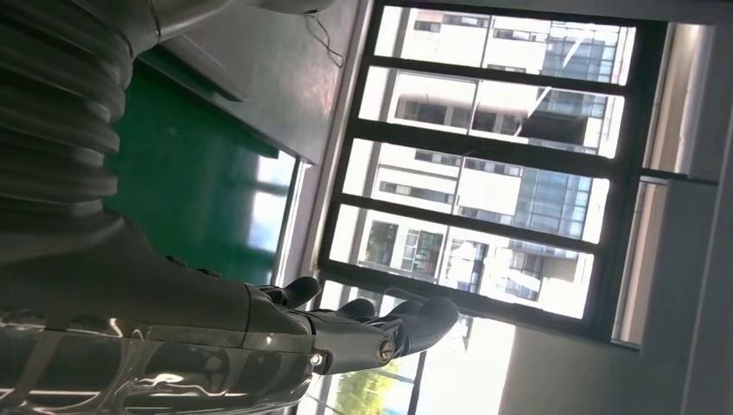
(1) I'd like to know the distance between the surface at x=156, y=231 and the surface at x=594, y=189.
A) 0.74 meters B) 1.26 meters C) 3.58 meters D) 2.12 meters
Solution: D)
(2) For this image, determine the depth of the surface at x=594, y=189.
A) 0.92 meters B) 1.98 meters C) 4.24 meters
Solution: B)
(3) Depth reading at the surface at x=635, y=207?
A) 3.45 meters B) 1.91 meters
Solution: B)
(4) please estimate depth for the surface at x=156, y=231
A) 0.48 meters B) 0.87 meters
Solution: A)
